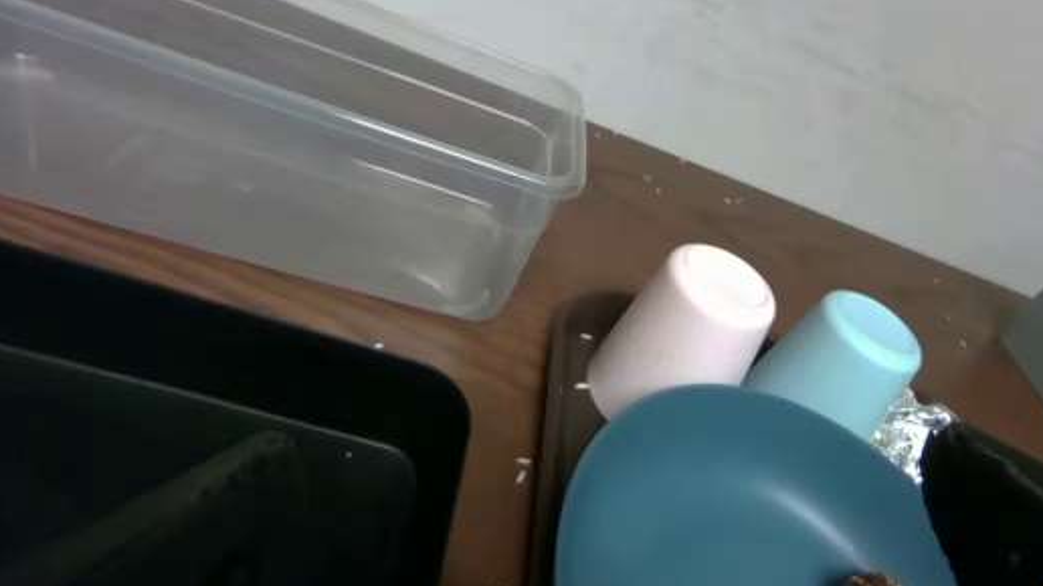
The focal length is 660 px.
Suppose a robot must pull the blue cup, not push it, so it lines up with the image centre. Which side of the blue cup should the gripper hold, left or right?
Answer: Left.
To move the blue cup farther from the middle of the picture, which way would it have to go, right or left?
Answer: Right.
